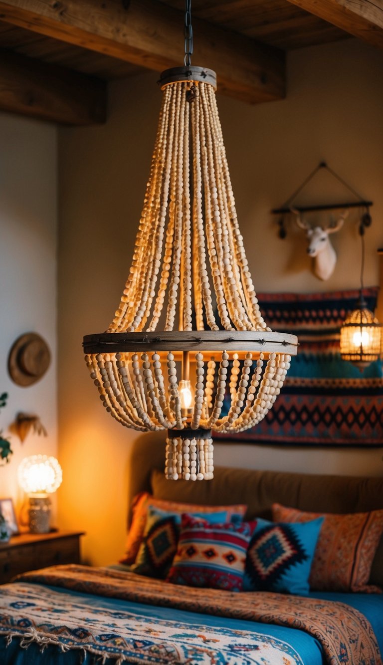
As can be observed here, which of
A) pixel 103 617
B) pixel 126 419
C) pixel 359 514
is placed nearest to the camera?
pixel 126 419

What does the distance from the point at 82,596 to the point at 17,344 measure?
1766 millimetres

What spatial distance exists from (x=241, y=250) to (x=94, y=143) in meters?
3.29

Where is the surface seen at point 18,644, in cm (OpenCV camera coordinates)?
(-63, 114, 314)

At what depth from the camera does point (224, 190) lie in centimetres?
220

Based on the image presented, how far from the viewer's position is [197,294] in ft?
7.50

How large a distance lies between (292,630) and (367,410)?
4.37ft

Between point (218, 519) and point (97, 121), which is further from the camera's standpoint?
point (97, 121)

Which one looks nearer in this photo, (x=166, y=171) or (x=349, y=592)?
(x=166, y=171)

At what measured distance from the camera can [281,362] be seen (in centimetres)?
208

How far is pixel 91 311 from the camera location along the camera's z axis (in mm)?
5227

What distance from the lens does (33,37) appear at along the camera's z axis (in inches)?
172

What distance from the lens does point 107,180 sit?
5211 millimetres

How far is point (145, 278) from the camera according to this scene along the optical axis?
86.0 inches

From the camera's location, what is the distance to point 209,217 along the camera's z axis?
7.08ft

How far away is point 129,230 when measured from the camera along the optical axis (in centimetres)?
508

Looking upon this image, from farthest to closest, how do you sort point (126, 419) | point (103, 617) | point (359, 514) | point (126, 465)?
1. point (126, 465)
2. point (359, 514)
3. point (103, 617)
4. point (126, 419)

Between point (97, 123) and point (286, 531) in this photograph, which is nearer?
point (286, 531)

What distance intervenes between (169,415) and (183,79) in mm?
864

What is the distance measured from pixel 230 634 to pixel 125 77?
336 centimetres

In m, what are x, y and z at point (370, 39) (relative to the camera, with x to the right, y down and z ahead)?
(0.77, -1.26, 3.68)

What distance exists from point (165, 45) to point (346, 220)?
4.09 ft

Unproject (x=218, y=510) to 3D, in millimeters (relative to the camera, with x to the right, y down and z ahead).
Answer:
(135, 887, 4273)
